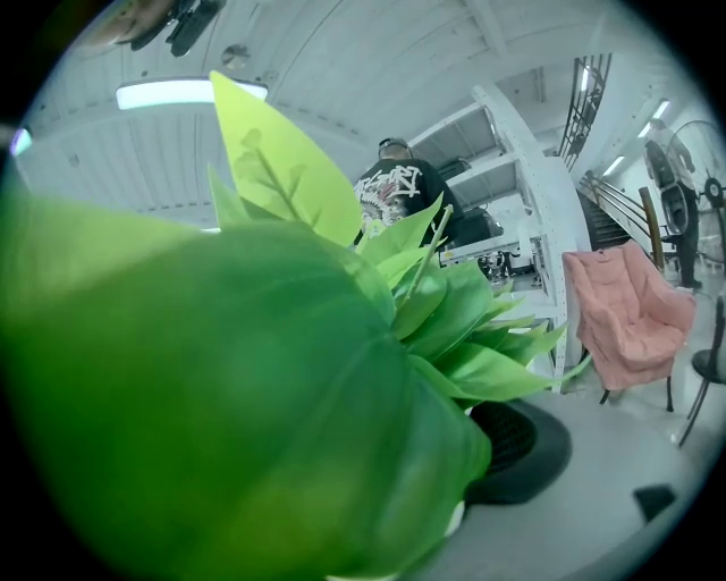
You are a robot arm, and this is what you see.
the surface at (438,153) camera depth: 44.9 in
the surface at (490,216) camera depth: 35.4 in
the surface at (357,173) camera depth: 96.4 in
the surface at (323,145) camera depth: 75.7 in
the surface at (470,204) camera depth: 50.5 in
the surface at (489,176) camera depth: 31.9 in
